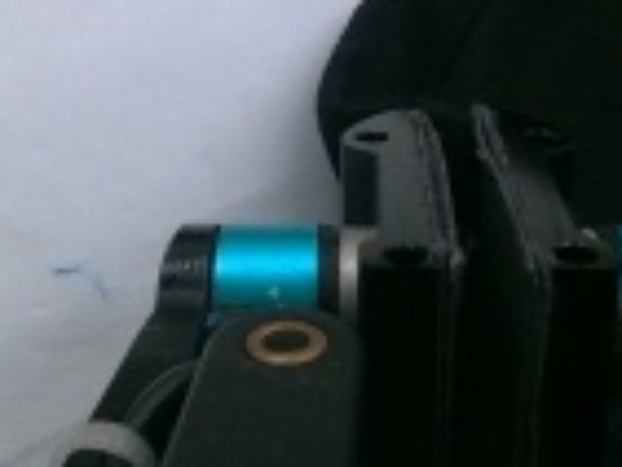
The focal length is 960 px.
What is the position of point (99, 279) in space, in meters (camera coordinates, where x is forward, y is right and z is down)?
(0.109, -0.024, 0.005)

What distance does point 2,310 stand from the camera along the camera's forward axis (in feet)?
0.349

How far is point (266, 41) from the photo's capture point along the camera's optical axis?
128 millimetres

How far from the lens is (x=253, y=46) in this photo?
0.417ft

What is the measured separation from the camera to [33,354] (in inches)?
4.11

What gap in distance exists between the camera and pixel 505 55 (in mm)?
115

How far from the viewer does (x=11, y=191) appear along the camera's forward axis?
0.113 metres

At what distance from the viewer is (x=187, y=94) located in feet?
0.402

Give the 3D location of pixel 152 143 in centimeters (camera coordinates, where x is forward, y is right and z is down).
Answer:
(11.8, -1.9, -1.1)

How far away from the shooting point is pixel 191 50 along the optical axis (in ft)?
0.412

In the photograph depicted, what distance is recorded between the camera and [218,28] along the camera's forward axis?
12.8cm

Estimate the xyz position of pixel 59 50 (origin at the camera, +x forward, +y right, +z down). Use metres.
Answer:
(0.123, -0.032, -0.024)
